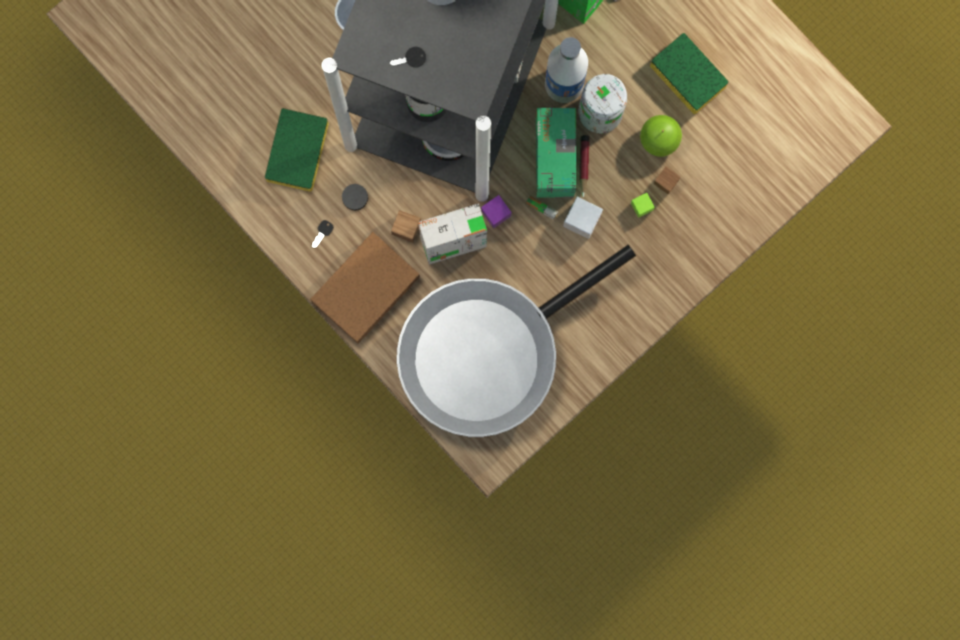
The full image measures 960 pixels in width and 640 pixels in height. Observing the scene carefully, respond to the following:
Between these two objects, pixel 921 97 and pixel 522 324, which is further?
pixel 921 97

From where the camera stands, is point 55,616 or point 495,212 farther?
point 55,616

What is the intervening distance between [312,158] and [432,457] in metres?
0.888

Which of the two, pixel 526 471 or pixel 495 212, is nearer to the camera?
pixel 495 212

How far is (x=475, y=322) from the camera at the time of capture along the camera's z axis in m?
3.433

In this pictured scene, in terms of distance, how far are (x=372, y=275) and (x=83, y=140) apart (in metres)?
1.036

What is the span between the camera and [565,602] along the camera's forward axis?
4119 mm

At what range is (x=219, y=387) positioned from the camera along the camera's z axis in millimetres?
4167

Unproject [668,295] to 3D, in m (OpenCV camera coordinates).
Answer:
(0.289, -0.038, 3.444)

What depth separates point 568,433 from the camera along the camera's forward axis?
415.8 centimetres

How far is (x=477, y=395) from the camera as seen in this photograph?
341.9 centimetres

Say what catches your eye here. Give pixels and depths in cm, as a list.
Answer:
- box [555, 152]: 339.5 cm

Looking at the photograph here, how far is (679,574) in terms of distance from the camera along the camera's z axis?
13.537 feet

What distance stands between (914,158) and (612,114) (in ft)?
3.498

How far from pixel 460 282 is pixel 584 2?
46.2 centimetres

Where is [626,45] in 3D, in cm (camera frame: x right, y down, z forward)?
(22.8, -42.7, 349.3)

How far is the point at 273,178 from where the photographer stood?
3435mm

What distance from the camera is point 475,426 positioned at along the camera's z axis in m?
3.396
